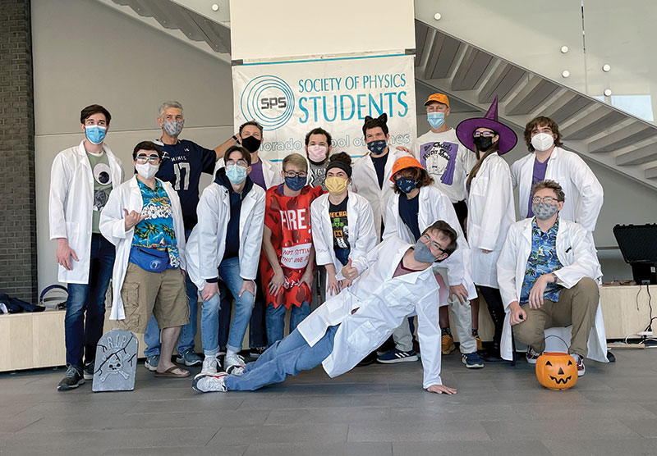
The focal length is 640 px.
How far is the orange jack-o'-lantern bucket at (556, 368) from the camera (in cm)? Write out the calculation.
Opposite edges: (535, 370), (577, 370)
Physical size ≈ 22.6 cm
Size in the image = 577 − 535 = 42 px
Distance from the camera = focal length × physical size ÷ size in the image = 640 × 22.6 ÷ 42 = 344.4 cm
